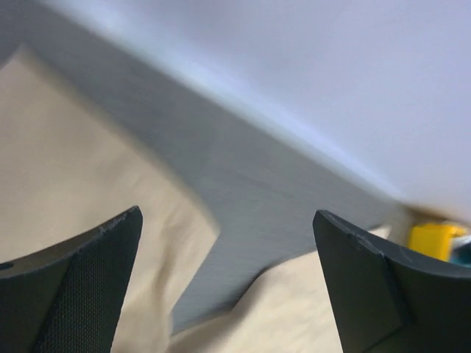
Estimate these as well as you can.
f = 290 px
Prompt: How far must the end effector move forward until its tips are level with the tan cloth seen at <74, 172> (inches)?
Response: 1.3 inches

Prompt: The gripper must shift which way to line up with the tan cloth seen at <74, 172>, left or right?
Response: left

